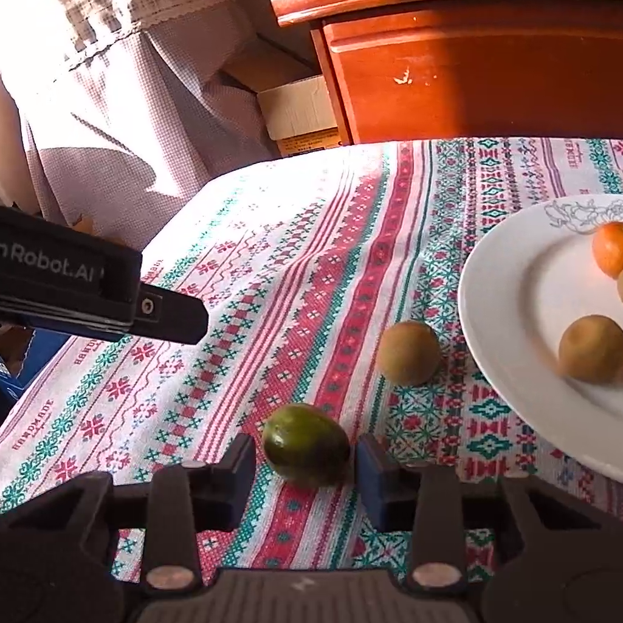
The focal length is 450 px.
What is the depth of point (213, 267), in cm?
31.6
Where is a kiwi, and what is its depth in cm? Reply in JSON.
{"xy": [594, 347], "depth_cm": 14.3}
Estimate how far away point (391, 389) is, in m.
0.193
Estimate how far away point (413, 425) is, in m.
0.175
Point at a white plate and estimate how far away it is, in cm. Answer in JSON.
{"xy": [529, 279], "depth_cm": 20.6}
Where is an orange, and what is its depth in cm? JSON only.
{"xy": [617, 243], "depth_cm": 18.0}
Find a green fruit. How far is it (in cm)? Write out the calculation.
Location: (307, 446)
Opposite edges: (306, 404), (306, 487)
Size in the image = 487 - 404 = 83 px
Actual size ≈ 3.1 cm
Distance = focal length * actual size / size in the image = 450 * 3.1 / 83 = 16.8 cm
